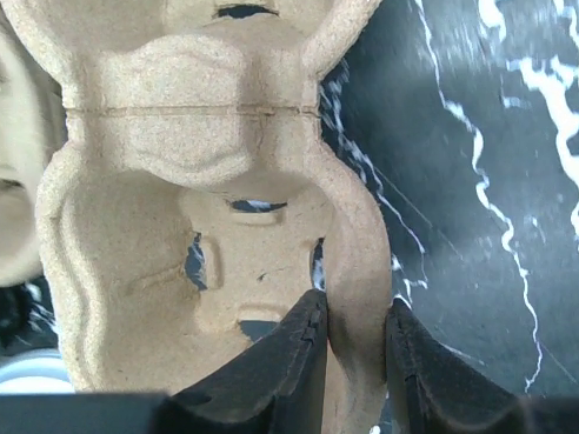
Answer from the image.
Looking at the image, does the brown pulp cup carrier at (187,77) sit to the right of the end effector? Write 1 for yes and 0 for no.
0
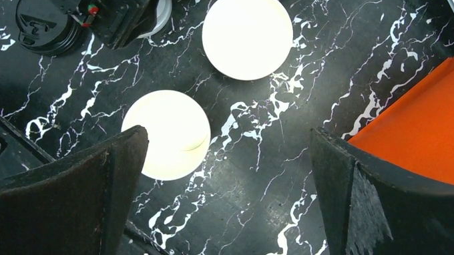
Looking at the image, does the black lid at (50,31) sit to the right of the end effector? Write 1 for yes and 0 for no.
0
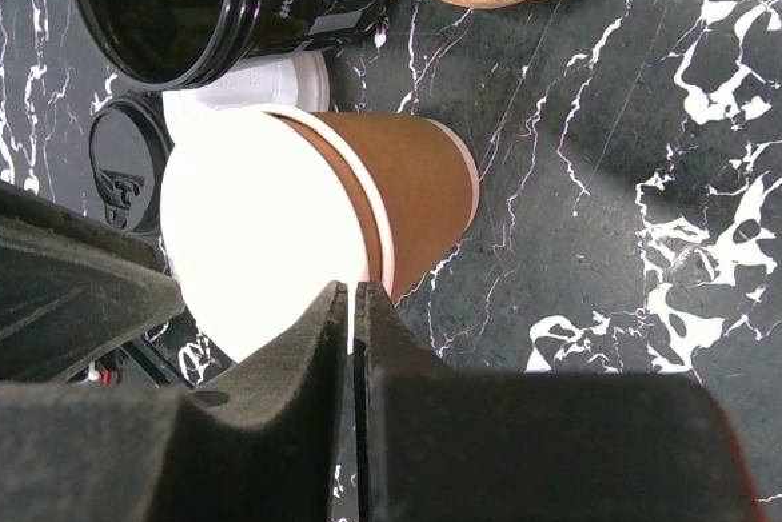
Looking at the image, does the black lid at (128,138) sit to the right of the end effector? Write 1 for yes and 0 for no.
0
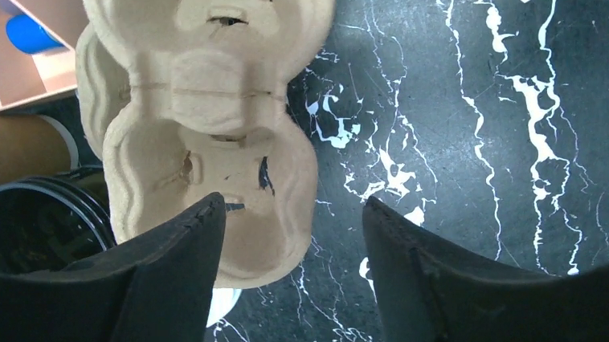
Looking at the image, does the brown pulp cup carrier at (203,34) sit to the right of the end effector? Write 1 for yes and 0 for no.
0
